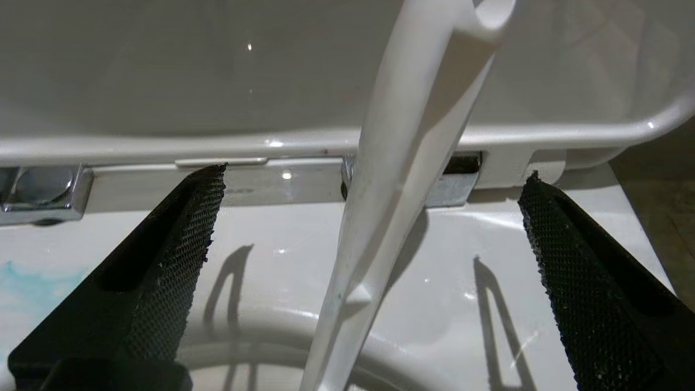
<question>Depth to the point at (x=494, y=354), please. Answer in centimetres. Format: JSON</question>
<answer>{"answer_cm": 15.5}</answer>
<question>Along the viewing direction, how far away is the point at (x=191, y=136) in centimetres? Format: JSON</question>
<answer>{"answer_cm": 14.3}</answer>
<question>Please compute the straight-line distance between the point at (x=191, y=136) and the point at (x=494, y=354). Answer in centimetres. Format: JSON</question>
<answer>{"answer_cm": 14.2}</answer>
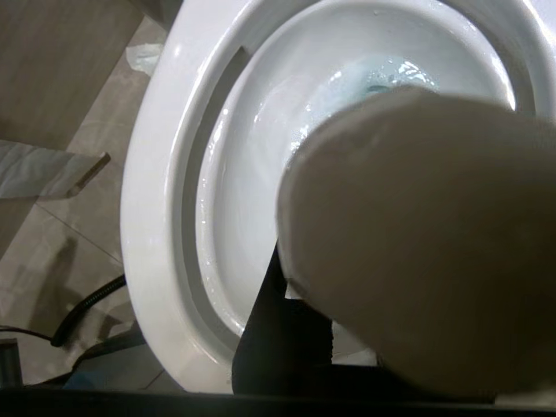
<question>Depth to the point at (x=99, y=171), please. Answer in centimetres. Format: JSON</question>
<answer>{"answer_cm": 79.1}</answer>
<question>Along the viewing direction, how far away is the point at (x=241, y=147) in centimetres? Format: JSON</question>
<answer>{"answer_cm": 40.7}</answer>
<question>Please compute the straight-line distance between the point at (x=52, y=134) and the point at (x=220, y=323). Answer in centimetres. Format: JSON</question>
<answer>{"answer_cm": 58.1}</answer>
